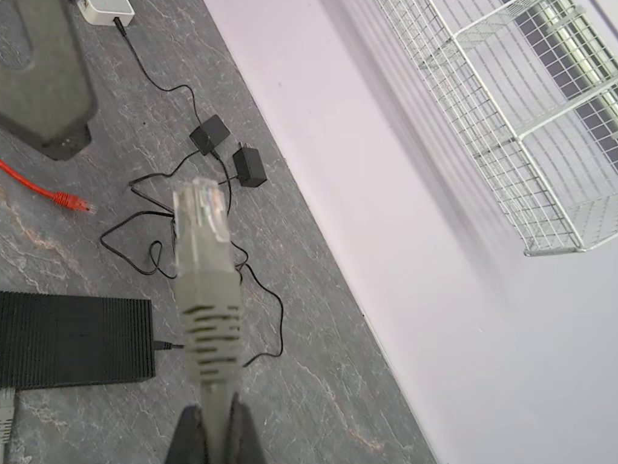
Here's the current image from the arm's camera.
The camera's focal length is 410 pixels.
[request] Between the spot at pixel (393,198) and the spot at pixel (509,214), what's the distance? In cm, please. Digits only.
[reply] 20.6
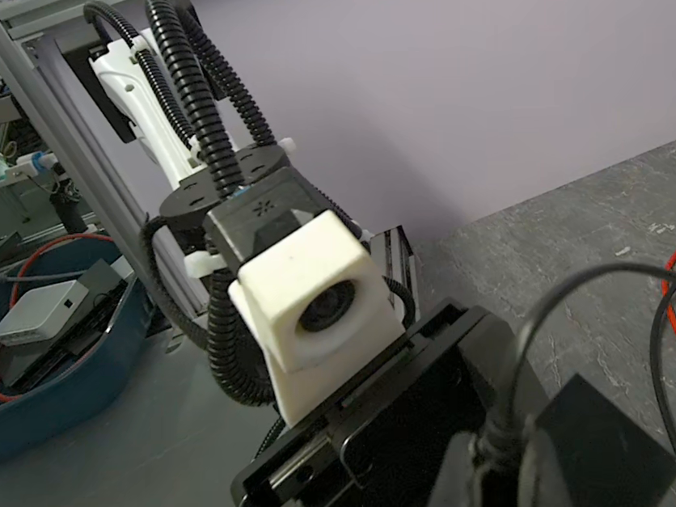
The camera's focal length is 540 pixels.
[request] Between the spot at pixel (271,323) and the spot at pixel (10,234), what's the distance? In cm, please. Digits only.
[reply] 133.1
